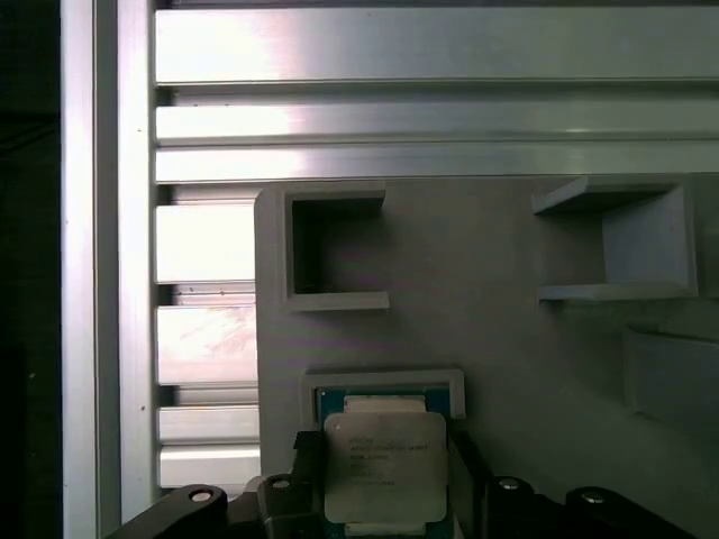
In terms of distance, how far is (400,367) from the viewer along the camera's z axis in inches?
6.70

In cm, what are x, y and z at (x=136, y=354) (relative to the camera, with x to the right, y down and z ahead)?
(-8.7, 3.2, 17.6)

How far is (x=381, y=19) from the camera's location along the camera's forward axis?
0.181 metres

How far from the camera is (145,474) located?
174 millimetres

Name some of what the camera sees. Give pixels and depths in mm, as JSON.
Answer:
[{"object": "cpu", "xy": [385, 459], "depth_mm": 151}, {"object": "grey tray", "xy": [507, 258], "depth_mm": 173}]

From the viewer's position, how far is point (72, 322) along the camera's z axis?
0.175 m

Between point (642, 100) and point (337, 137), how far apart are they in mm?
127

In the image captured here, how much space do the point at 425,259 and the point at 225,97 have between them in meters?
0.105

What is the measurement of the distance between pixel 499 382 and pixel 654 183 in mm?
86

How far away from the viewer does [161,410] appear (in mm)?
175

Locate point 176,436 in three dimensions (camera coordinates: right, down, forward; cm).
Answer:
(-7.1, 6.4, 17.5)

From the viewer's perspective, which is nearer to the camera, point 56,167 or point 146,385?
point 146,385

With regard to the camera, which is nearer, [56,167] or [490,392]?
[490,392]

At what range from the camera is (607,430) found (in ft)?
0.562

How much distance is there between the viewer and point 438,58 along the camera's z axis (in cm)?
18.1

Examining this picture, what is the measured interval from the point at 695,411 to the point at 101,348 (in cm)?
21.3

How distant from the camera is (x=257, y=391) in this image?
0.578 feet

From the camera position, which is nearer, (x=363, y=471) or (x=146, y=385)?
(x=363, y=471)
